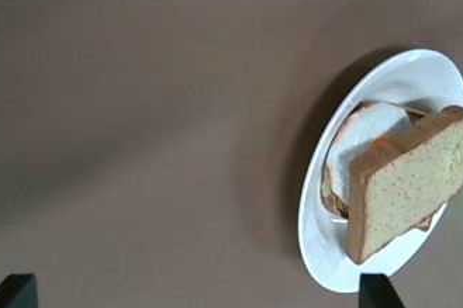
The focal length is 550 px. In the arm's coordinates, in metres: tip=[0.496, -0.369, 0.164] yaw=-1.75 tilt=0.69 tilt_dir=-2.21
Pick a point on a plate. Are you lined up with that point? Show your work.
Plate: pixel (421, 79)
Where the gripper would land if lowered straight down: (24, 107)
Error right in the image ≈ 0.325 m
Error up in the image ≈ -0.058 m, ignoring height (the point only appears above the landing spot because of the viewpoint)
Image right, in the arm's axes = (cos(yaw), sin(yaw)) = (cos(-1.75), sin(-1.75)) = (-0.178, -0.984)
Image up, in the arm's axes = (-sin(yaw), cos(yaw)) = (0.984, -0.178)
Move = error right × image right + error up × image up = 0.325 × (-0.178, -0.984) + (-0.058) × (0.984, -0.178) = (-0.115, -0.309) m
Goal = tip + move = (0.496, -0.369) + (-0.115, -0.309) = (0.381, -0.678) m
Length of the move = √((-0.115)² + (-0.309)²) = 0.330 m
Lined up (within 0.02 m)? 0.330 ≥ 0.02, so no
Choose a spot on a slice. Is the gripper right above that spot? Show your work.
Slice: pixel (406, 177)
Where the gripper would land if lowered straight down: (24, 107)
Error right in the image ≈ 0.261 m
Error up in the image ≈ -0.114 m
Image right, in the arm's axes = (cos(yaw), sin(yaw)) = (cos(-1.75), sin(-1.75)) = (-0.178, -0.984)
Image up, in the arm's axes = (-sin(yaw), cos(yaw)) = (0.984, -0.178)
Move = error right × image right + error up × image up = 0.261 × (-0.178, -0.984) + (-0.114) × (0.984, -0.178) = (-0.159, -0.237) m
Goal = tip + move = (0.496, -0.369) + (-0.159, -0.237) = (0.337, -0.606) m
Length of the move = √((-0.159)² + (-0.237)²) = 0.285 m
Lined up (within 0.02 m)? 0.285 ≥ 0.02, so no
